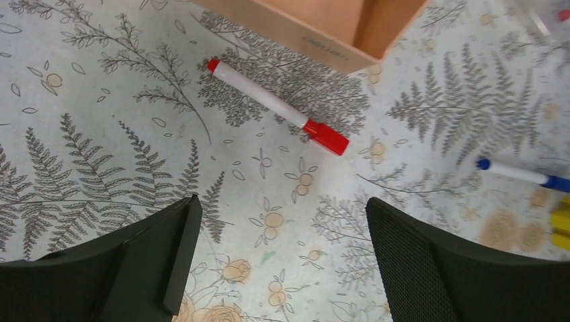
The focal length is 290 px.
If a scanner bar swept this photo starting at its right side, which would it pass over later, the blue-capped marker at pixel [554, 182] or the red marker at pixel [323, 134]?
The red marker
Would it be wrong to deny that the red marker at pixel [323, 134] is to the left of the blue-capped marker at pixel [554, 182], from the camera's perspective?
Yes
